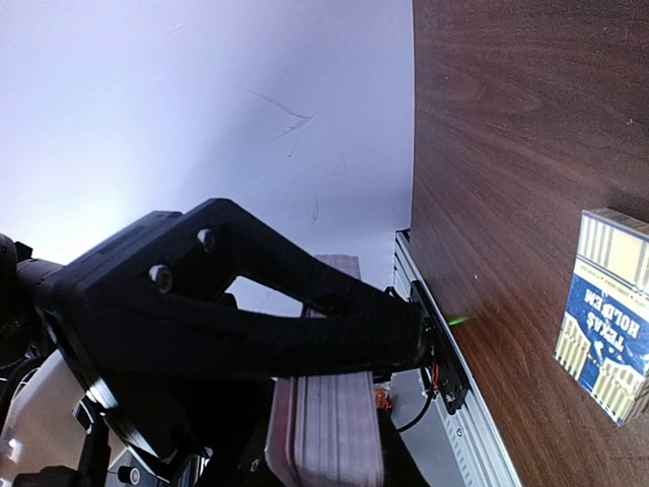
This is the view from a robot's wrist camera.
In the real scene, the spot at column 535, row 36 and the spot at column 558, row 462 are separated by twenty-nine centimetres, point to point.
Depth-wise, the spot at column 488, row 100 exceeds the spot at column 539, row 235 by four centimetres.
The estimated depth of the spot at column 558, row 297 from the camera is nineteen centimetres.
Depth comparison of the spot at column 173, row 398 and the spot at column 558, row 462: the farther is the spot at column 558, row 462.
